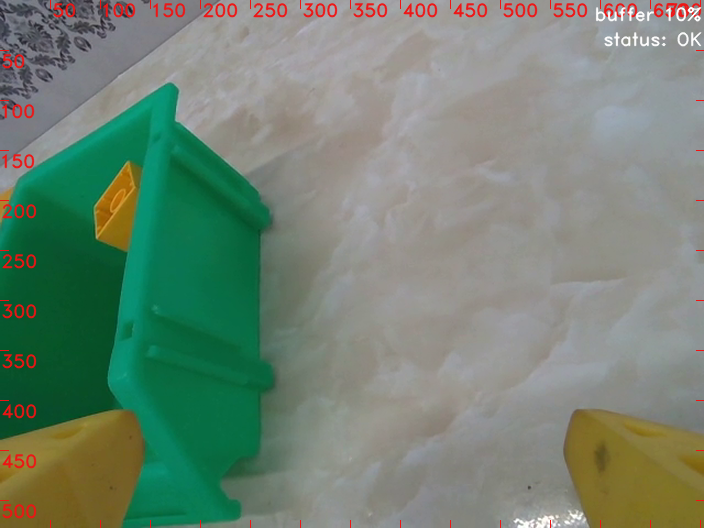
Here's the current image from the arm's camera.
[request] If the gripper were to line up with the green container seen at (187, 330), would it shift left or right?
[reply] Left
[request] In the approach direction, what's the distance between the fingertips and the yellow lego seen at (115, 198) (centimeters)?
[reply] 14 cm
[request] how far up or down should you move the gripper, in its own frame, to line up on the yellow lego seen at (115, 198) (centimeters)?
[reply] Up: 1 cm
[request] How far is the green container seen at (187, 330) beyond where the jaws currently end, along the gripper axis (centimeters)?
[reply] 6 cm
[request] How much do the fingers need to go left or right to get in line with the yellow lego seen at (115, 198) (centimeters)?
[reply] Left: 12 cm
